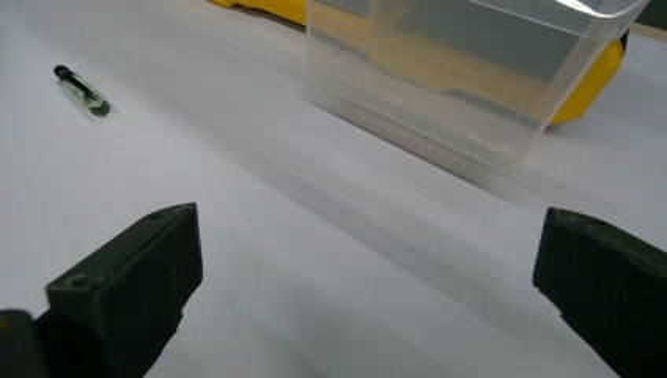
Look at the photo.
Depth estimate for point [274, 88], please. Measure in cm. Format: JSON
Answer: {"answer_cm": 22.0}
I'm trying to figure out if point [318, 174] or point [455, 109] is closer to the camera. Which? Format: JSON
Answer: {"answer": "point [318, 174]"}
Which one is farther, camera-wise: point [222, 342] or point [488, 167]? Format: JSON
Answer: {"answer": "point [488, 167]"}
Estimate the distance that separates point [222, 342] and point [318, 174]. Measure in cm. Format: JSON
Answer: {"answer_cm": 8.9}
Along the viewing direction, how far away is point [519, 189]? Measure in cm. Format: JSON
Answer: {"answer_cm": 17.7}
Guess how far point [291, 65] is from the lens. Measure in cm. Format: JSON
Answer: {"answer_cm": 23.7}
